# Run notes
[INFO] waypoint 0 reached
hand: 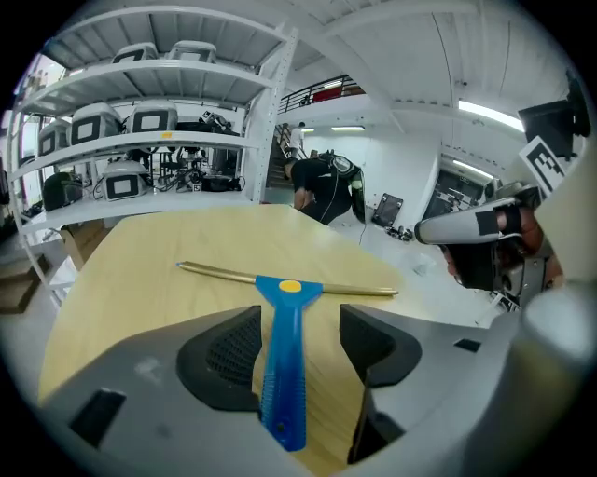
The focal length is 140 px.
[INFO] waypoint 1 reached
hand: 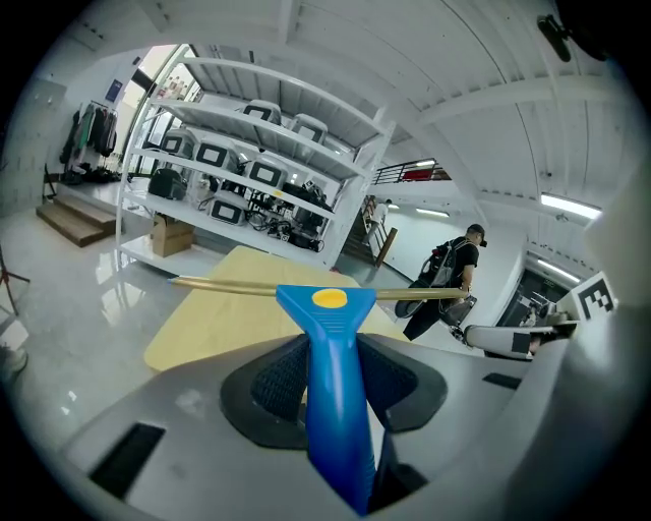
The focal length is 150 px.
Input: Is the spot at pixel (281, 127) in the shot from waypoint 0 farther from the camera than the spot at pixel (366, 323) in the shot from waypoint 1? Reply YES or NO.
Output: YES
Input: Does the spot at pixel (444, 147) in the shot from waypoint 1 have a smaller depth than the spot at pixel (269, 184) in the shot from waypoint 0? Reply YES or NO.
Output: YES
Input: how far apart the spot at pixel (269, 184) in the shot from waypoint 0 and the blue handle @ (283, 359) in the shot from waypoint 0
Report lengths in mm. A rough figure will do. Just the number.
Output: 4017
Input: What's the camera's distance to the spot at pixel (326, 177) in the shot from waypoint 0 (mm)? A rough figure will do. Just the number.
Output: 1113
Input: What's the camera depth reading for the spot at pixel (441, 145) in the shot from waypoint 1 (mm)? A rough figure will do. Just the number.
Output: 1689
